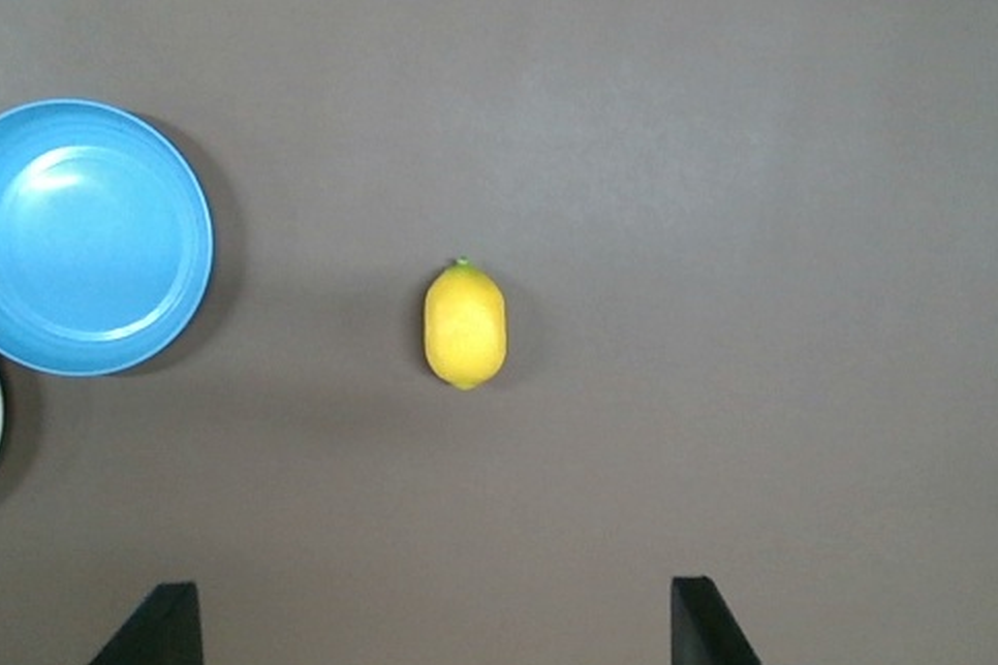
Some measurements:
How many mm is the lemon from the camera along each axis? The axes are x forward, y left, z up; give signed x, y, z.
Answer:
[544, 15, -17]
